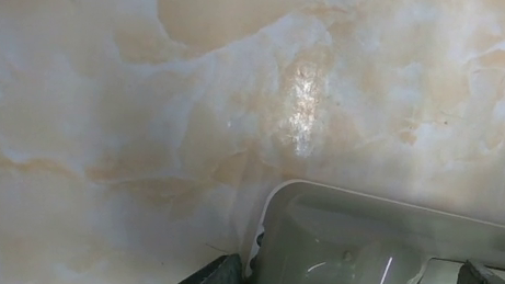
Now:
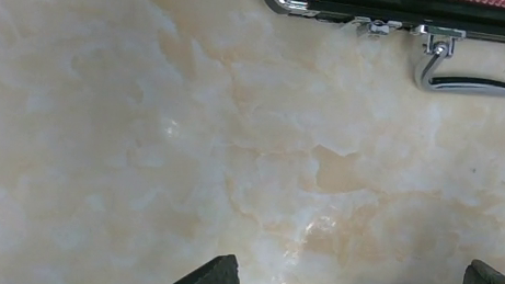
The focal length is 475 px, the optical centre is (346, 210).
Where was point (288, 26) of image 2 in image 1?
out of view
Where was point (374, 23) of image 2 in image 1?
out of view
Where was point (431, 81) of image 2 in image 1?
out of view
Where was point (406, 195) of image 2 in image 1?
[387, 0]
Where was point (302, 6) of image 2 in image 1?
out of view
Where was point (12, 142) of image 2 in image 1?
out of view
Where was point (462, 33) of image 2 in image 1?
out of view
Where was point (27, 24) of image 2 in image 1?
out of view
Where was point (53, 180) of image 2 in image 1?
out of view
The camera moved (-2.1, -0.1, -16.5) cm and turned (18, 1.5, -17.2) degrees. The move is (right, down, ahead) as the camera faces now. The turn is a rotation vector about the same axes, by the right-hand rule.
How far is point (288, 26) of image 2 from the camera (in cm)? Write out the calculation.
In image 1: out of view, so can't triangulate
Depth ~ 26.9 cm
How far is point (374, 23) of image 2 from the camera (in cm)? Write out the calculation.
In image 1: out of view, so can't triangulate
Depth ~ 25.2 cm
